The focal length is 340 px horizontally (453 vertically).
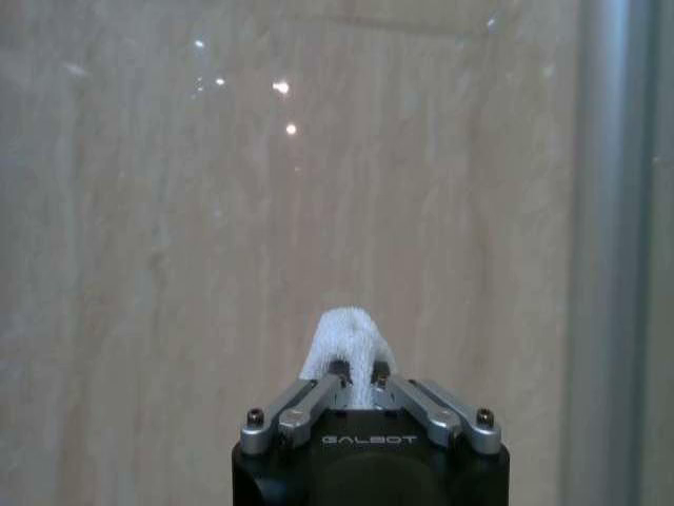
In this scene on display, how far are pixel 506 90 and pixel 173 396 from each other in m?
0.337

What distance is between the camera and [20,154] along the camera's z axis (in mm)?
265

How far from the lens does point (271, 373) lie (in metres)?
0.279

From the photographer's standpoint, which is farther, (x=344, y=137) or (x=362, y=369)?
(x=344, y=137)

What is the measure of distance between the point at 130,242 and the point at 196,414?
0.382 feet

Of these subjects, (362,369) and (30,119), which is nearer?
(362,369)

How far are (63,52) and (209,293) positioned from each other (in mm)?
183

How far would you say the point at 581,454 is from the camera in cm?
28.6

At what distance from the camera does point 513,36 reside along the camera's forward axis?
0.291 meters

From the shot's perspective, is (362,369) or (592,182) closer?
(362,369)

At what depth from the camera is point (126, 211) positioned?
0.270 m

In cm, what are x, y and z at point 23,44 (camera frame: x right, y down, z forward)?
(-24.9, -12.6, 26.4)

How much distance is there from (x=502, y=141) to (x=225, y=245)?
241 millimetres

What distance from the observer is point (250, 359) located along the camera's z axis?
27.7 cm

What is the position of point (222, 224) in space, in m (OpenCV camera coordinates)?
(-0.097, -0.022, 0.276)

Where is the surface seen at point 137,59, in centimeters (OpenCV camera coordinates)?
(-16.4, -12.0, 27.0)

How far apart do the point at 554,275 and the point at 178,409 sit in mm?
325

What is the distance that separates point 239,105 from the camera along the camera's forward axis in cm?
27.6

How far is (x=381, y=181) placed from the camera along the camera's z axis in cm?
28.4

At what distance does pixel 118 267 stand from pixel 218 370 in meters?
0.101

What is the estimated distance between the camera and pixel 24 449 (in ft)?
0.871
